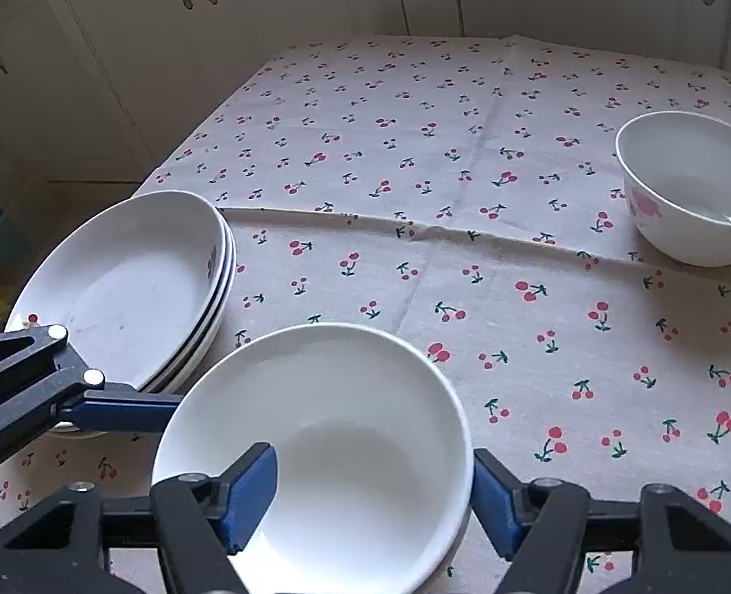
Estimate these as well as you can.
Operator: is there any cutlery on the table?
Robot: No, none visible
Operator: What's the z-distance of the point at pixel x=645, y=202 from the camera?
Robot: 9.4 inches
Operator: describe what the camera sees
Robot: A gripper holds a white bowl over a table with a cherry-print cloth, with a stack of white dishes on the left and another bowl on the right.
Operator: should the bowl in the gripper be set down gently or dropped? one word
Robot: Gently
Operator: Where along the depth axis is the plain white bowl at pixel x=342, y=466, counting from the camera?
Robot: 6.6 inches
